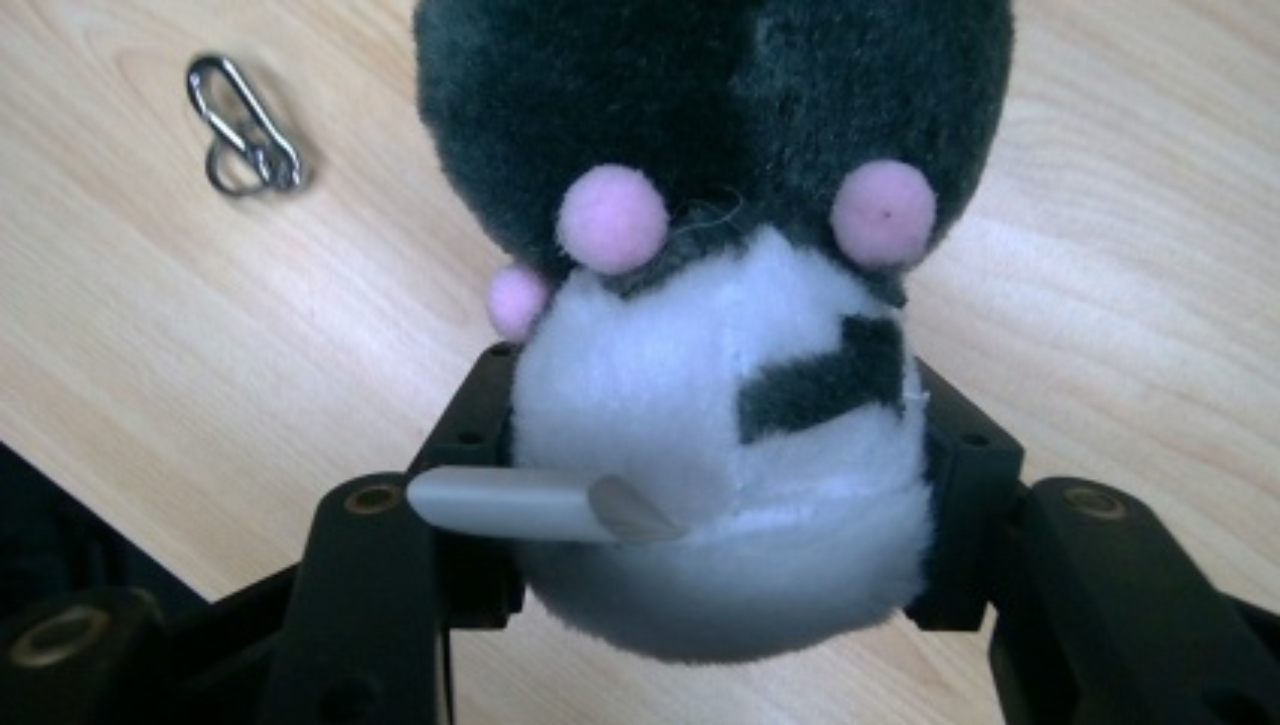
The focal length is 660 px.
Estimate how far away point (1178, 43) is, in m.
0.196
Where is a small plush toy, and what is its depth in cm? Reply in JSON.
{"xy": [713, 155], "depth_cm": 5.7}
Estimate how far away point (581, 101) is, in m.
0.058
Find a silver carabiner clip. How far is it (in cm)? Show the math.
Pixel: (252, 134)
Endpoints: (187, 73), (270, 189)
Apparent size = √((270 - 187)² + (189 - 73)²) = 143 px
Real size ≈ 4.3 cm
Distance = focal length × real size / apparent size = 660 × 4.3 / 143 = 19.8 cm
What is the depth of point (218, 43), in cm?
22.2
